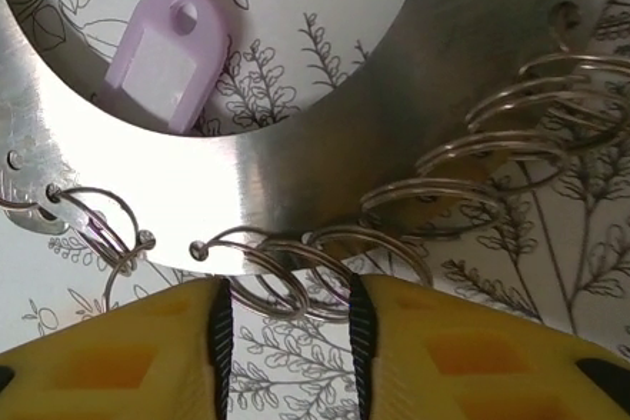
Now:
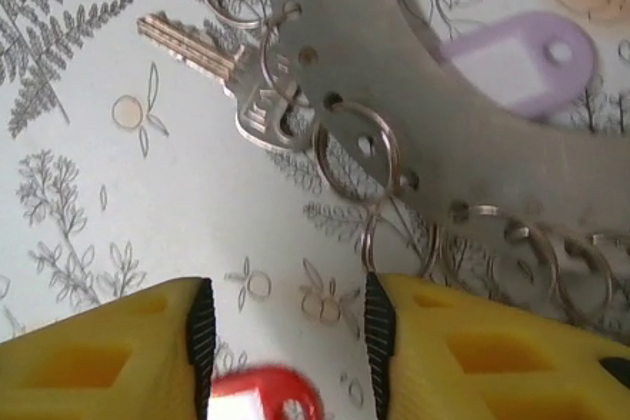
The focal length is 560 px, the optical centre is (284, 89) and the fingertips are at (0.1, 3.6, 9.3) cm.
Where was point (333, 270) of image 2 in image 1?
[91, 291]
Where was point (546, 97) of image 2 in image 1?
[199, 74]
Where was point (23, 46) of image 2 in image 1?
out of view
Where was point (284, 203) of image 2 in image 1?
[34, 246]
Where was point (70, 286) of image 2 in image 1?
out of view
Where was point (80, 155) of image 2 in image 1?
out of view
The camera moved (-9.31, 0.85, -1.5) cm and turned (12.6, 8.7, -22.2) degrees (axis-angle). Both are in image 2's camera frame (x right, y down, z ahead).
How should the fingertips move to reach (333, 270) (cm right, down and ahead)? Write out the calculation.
Match in image 1: (91, 291)
Lens distortion: small
With the camera's turn undone = (91, 291) rotated by (-12.6, -8.7, 22.2) degrees = (-136, 338)
Parallax in x = -136 - 333 = -469 px
Pixels from centre = -136 - 284 = -420 px
Depth = (focal length * move right - pixels from centre * move ahead) / parallax = (560 * (-9.31) - (-420) * (-1.5)) / (-469) = (-5213.6 - 630) / (-469) = -5843.6 / (-469) = 12.5 cm
Right of the camera = (x - centre x) * depth / focal length = (333 - 284) * 12.5 / 560 = 1.1 cm
Down from the camera = (y - centre y) * depth / focal length = (270 - 89) * 12.5 / 560 = 4.0 cm
Offset = (right, down, depth) - fingertips = (1.1, 4.0, 12.5) - (0.1, 3.6, 9.3) = (1.0, 0.4, 3.2) cm
Would the fingertips close on that exact spot? no
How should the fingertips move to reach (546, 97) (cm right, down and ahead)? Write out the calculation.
Match in image 1: (199, 74)
Lens distortion: small
With the camera's turn undone = (199, 74) rotated by (-12.6, -8.7, 22.2) degrees = (98, 147)
Parallax in x = 98 - 546 = -448 px
Pixels from centre = 98 - 284 = -186 px
Depth = (focal length * move right - pixels from centre * move ahead) / parallax = (560 * (-9.31) - (-186) * (-1.5)) / (-448) = (-5213.6 - 279) / (-448) = -5492.6 / (-448) = 12.3 cm
Right of the camera = (x - centre x) * depth / focal length = (546 - 284) * 12.3 / 560 = 5.8 cm
Down from the camera = (y - centre y) * depth / focal length = (97 - 89) * 12.3 / 560 = 0.2 cm
Offset = (right, down, depth) - fingertips = (5.8, 0.2, 12.3) - (0.1, 3.6, 9.3) = (5.7, -3.4, 3.0) cm
Would the fingertips close on that exact spot? no
